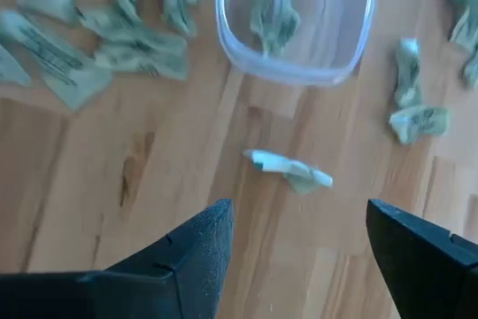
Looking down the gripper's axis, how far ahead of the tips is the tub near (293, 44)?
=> approx. 13.7 cm
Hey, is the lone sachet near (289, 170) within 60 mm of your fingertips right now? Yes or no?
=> no
